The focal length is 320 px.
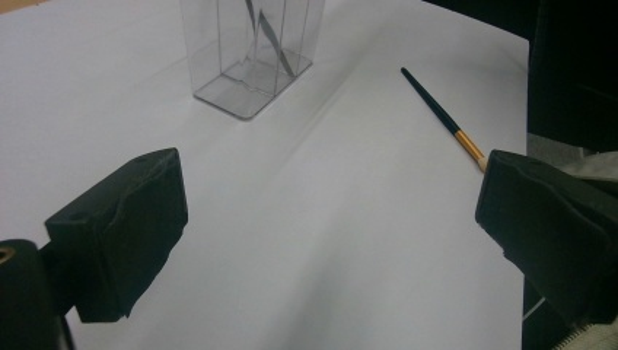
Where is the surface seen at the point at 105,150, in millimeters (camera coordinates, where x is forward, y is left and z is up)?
(219, 142, 17)

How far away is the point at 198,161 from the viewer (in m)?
0.226

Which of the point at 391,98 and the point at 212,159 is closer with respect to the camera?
the point at 212,159

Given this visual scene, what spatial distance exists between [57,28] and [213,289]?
30.8cm

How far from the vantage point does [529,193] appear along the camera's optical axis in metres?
0.073

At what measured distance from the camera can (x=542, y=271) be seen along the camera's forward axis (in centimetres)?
7.0

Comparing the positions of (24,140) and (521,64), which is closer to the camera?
(24,140)

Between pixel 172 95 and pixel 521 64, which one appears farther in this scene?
pixel 521 64

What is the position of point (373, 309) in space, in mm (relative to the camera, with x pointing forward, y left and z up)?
(178, -37, -76)

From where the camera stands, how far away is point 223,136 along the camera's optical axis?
24.7 cm

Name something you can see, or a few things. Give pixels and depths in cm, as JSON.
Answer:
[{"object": "loose brush", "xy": [440, 115], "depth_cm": 30.8}, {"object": "organizer", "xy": [248, 50], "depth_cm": 22.1}]

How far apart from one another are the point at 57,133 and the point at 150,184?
0.691 ft

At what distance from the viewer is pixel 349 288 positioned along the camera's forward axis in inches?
7.26

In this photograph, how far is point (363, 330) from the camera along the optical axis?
170mm

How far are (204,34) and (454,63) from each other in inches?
12.12

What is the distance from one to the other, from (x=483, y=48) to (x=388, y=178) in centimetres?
31.2

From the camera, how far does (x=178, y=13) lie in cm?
35.7

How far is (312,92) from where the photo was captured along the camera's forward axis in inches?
11.95
